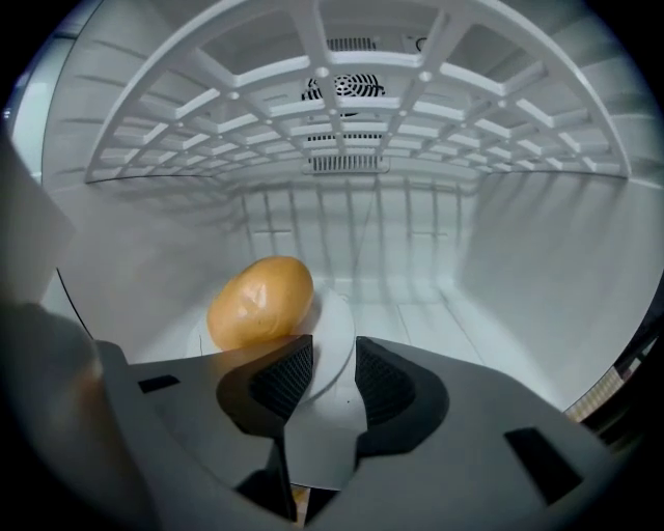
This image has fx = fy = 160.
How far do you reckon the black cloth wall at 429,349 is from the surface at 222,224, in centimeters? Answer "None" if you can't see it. None
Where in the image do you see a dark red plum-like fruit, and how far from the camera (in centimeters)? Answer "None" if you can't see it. None
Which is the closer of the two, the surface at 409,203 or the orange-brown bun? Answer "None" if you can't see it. Looks like the orange-brown bun.
